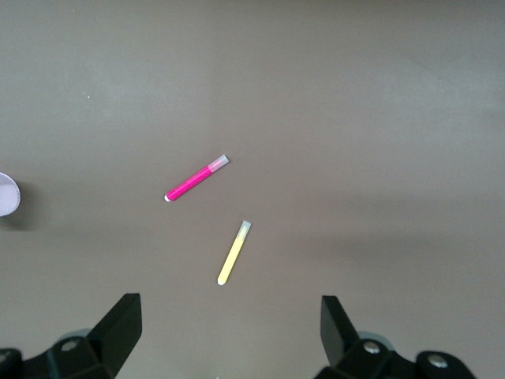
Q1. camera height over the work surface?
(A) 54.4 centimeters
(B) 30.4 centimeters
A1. A

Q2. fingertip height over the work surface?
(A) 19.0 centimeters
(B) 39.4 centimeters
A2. B

